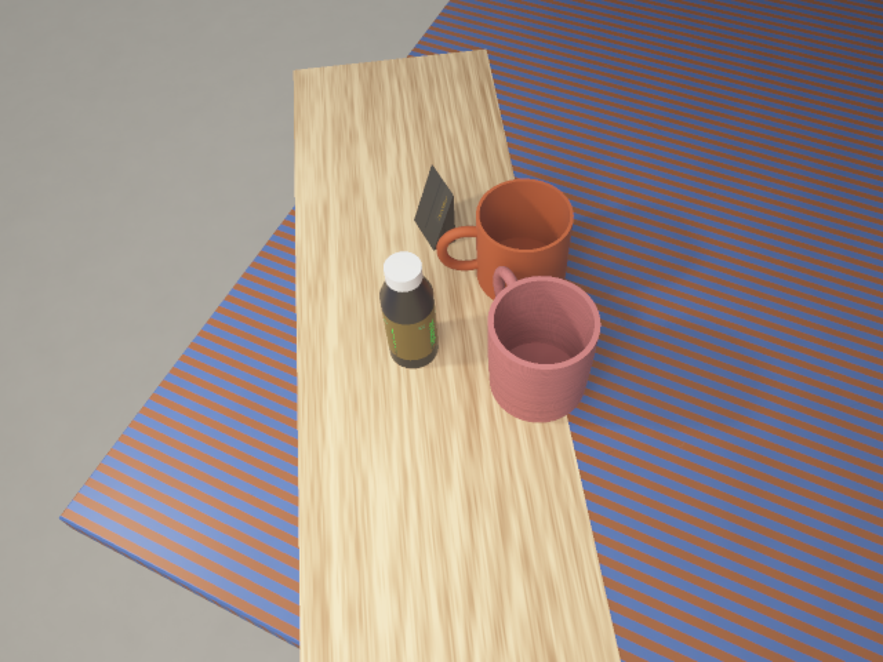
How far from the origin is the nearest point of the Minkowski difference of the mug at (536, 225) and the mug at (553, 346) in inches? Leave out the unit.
0.2
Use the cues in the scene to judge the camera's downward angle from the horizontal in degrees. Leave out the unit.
57
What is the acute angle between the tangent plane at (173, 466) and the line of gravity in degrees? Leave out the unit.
90
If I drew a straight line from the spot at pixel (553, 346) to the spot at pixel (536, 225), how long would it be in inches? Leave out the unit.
4.9
